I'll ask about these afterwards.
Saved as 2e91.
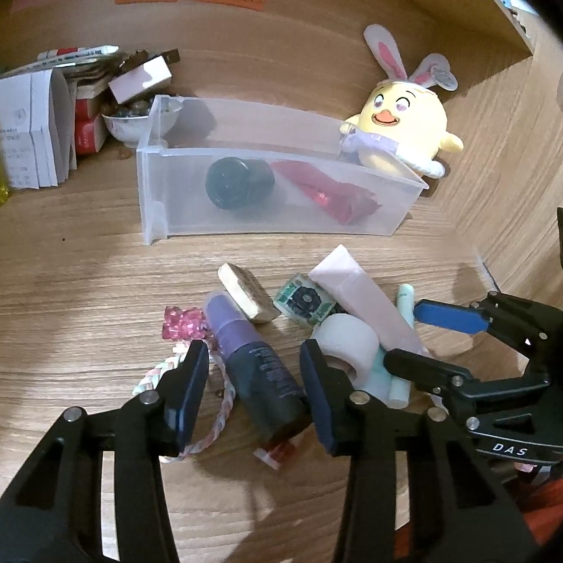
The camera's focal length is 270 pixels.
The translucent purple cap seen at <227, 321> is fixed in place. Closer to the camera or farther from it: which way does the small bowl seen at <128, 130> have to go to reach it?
closer
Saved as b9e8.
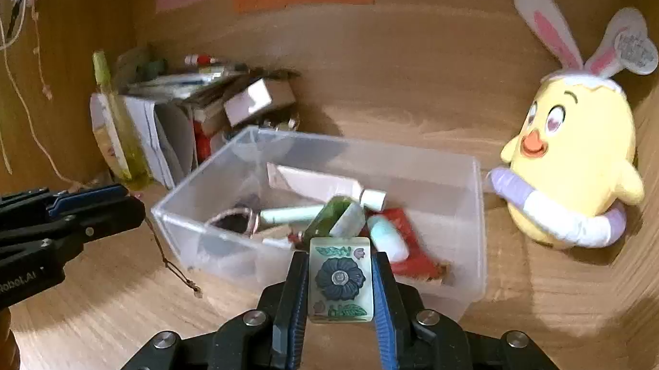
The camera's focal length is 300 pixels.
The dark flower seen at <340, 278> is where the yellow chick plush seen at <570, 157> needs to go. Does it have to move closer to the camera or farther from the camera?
closer
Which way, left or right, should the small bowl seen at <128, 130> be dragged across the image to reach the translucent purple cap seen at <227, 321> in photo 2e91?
right
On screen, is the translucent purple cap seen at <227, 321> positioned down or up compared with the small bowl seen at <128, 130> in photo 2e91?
down
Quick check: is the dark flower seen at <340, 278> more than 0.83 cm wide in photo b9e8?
yes
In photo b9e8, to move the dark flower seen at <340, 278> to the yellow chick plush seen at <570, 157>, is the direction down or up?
up
